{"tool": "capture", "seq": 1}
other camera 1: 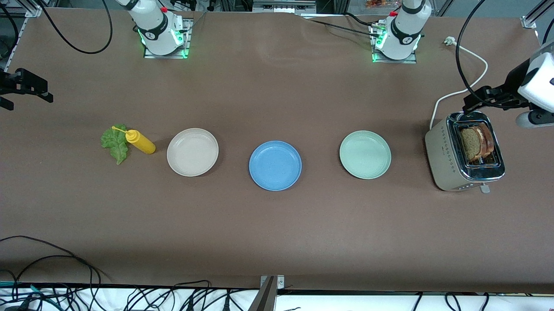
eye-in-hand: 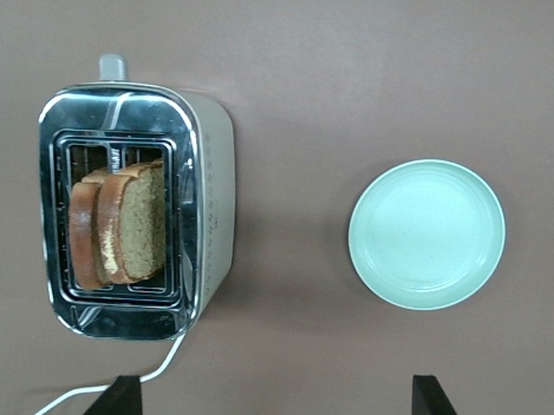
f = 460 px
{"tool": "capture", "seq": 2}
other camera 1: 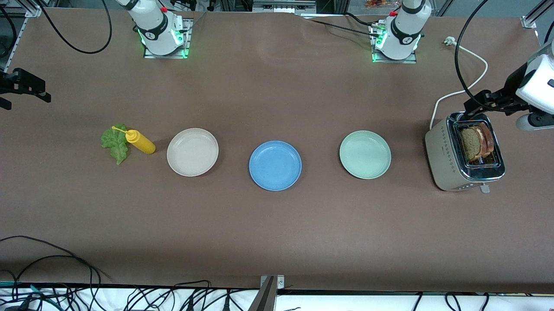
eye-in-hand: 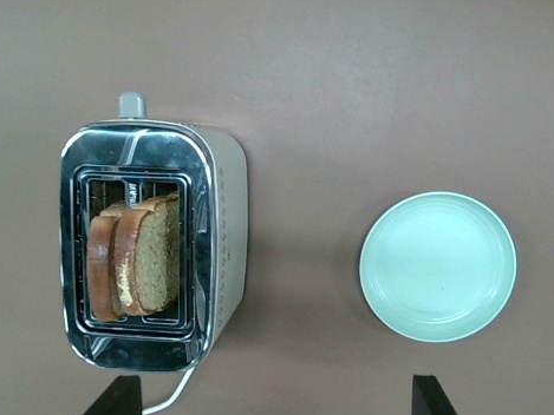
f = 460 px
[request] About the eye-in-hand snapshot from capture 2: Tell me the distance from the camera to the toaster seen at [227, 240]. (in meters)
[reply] 0.482 metres
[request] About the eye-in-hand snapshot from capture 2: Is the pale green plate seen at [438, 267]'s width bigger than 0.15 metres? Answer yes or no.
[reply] yes
